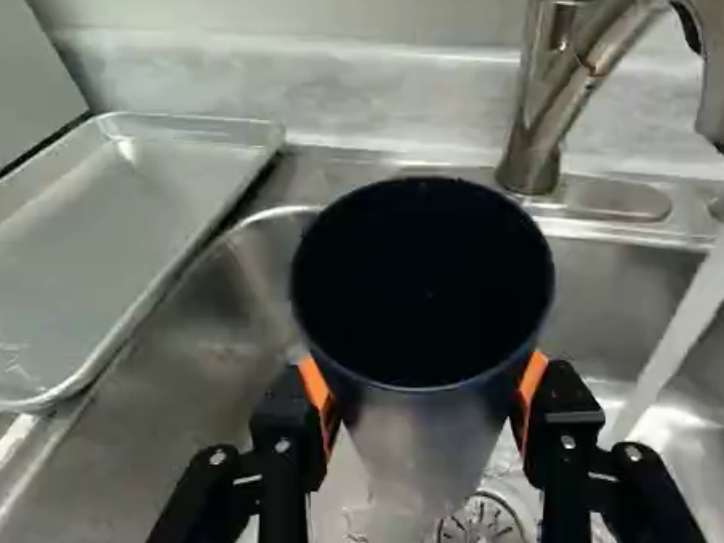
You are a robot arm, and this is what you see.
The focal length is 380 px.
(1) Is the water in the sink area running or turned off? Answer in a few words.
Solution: It is running.
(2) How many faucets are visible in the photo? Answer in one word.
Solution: One
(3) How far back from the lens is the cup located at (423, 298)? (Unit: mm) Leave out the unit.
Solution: 179
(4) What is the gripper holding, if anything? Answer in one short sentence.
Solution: The gripper is holding a cup with a dark interior.
